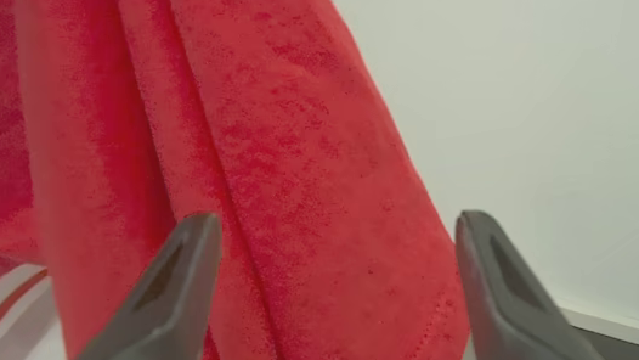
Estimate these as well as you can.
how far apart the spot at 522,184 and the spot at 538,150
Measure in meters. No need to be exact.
0.04

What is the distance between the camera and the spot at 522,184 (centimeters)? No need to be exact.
64

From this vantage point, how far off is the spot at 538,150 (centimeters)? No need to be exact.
62

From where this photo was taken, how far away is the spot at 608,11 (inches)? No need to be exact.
21

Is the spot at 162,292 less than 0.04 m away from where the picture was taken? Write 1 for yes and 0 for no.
0

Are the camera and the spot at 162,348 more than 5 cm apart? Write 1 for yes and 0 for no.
1

